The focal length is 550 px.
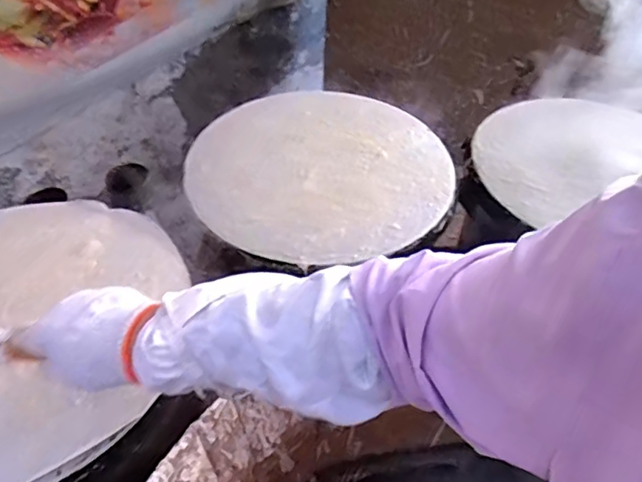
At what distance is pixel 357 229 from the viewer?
694mm

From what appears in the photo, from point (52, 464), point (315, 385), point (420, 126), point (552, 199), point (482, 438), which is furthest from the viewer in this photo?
point (420, 126)

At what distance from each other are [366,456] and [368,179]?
1.826ft

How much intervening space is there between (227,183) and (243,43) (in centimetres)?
81.8

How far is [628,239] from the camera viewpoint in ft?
0.64

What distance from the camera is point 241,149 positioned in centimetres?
78.8

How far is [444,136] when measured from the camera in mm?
1428

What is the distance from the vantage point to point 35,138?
45.58 inches

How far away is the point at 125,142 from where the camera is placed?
132.3 cm

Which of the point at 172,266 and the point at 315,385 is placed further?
the point at 172,266

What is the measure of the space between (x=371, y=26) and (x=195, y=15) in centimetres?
42.7

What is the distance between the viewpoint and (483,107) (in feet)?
4.36

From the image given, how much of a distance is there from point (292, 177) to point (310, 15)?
94.8 cm

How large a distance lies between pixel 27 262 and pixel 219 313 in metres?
0.36

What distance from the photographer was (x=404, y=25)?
130.7 centimetres

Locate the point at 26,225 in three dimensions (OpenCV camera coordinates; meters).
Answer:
(-0.375, -0.020, 0.696)

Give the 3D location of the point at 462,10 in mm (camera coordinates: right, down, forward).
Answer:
(316, -515, 1221)

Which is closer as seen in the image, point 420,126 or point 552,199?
point 552,199

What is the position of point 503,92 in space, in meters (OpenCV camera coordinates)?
(0.427, -0.347, 1.279)

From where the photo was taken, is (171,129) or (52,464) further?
(171,129)

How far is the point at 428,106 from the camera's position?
4.619ft

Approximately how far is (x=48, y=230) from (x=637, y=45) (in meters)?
0.86

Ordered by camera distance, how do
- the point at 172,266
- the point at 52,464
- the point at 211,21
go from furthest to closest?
1. the point at 211,21
2. the point at 172,266
3. the point at 52,464
